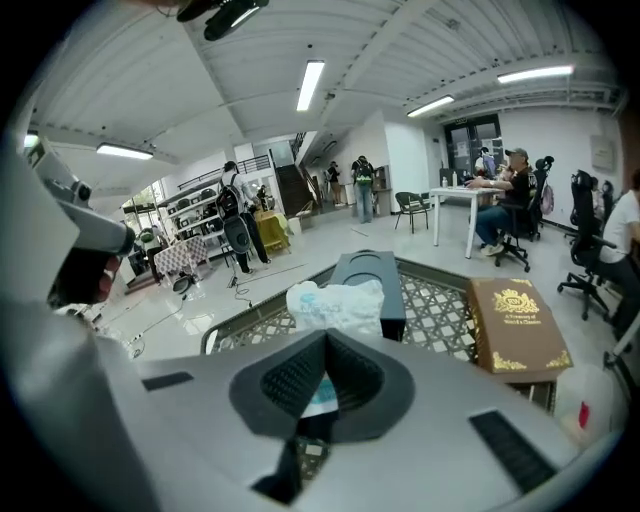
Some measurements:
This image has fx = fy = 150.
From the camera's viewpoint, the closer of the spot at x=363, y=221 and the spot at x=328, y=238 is the spot at x=328, y=238.
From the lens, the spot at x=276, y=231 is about 2.53 m away.
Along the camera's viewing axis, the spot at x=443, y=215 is 2.97 m out.
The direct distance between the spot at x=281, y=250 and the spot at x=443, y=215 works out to 3.75 m.
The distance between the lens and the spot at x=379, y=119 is 2.94 m.
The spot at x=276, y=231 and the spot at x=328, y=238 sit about 1.03 m from each other.
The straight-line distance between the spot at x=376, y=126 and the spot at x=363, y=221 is 2.62 m.
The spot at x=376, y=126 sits 3.14 m from the camera.
